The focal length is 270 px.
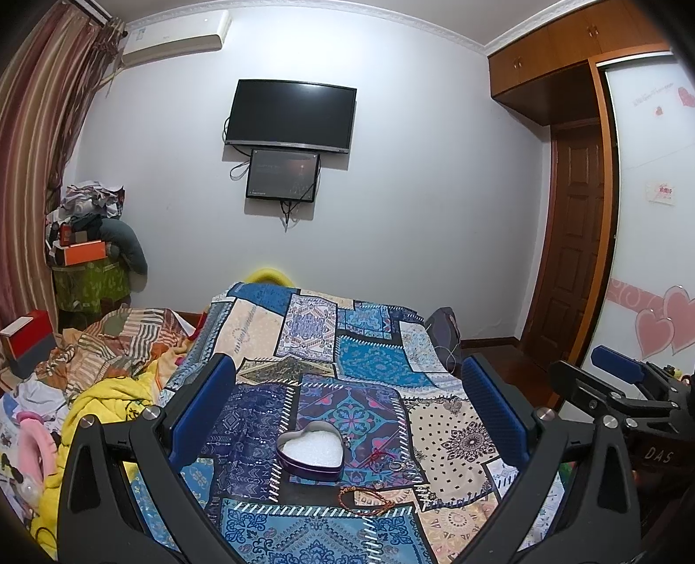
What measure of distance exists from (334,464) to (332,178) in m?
1.49

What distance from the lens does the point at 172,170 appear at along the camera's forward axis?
4.315 ft

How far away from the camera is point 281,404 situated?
432mm

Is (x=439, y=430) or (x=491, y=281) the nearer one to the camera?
(x=439, y=430)

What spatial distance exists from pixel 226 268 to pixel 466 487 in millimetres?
1611

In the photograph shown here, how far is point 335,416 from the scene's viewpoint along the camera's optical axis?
16.67 inches

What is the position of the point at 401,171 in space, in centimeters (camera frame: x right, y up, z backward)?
(34.0, 69.4, -157.3)

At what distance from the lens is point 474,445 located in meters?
0.36

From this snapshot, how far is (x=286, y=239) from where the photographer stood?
1.57 meters

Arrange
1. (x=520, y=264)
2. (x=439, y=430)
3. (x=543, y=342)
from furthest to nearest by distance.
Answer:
1. (x=520, y=264)
2. (x=543, y=342)
3. (x=439, y=430)

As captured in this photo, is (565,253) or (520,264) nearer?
(565,253)

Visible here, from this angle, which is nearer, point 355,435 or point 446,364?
point 355,435

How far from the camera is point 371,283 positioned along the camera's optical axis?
1734mm

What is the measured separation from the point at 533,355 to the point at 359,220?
5.915ft

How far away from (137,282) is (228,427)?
166.7 centimetres

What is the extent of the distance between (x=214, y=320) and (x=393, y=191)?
1.30 meters

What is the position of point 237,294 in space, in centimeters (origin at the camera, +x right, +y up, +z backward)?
(-36.3, -4.1, -83.9)

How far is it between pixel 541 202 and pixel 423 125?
49.72 inches

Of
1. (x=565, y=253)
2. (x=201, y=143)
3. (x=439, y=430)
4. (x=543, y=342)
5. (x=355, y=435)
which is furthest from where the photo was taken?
(x=543, y=342)

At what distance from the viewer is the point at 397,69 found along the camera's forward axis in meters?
1.38

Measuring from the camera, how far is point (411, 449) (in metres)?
0.38

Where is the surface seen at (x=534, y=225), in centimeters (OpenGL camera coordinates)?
(158.6, 48.1, -185.5)

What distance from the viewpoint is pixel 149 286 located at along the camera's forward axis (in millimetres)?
1462
